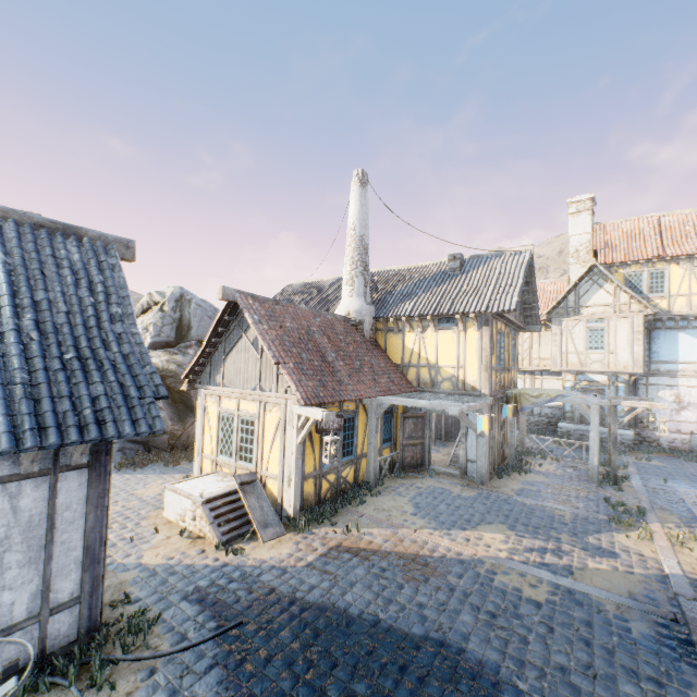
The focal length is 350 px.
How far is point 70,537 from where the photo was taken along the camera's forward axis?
182 inches

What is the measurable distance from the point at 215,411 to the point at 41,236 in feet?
20.3

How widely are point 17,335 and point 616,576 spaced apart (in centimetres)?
1061

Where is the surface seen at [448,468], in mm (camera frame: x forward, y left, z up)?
(13555, -3876, -4681)

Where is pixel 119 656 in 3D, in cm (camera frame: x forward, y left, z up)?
(452, 298, -399)

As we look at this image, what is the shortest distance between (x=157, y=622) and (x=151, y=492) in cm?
571

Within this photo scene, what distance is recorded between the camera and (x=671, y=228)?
61.9 ft

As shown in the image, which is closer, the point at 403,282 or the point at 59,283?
the point at 59,283

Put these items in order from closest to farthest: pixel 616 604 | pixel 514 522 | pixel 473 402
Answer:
pixel 616 604 → pixel 514 522 → pixel 473 402

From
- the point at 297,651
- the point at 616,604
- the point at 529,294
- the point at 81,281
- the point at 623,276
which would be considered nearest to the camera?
the point at 297,651

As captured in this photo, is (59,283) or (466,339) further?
(466,339)

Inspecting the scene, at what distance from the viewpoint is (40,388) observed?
401 centimetres

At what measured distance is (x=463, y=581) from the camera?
6469 mm

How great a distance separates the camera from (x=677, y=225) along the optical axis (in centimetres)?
1872

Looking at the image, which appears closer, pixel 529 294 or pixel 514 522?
pixel 514 522

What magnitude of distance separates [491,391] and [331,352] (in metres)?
5.94

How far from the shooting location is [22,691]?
154 inches

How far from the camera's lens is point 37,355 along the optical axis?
4.21 metres

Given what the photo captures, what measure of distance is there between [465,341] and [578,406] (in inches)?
196

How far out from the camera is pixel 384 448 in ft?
40.4

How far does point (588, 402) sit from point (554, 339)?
8.60 meters

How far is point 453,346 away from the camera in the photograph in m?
12.9

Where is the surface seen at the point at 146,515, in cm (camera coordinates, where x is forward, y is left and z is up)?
(866, 502, -416)
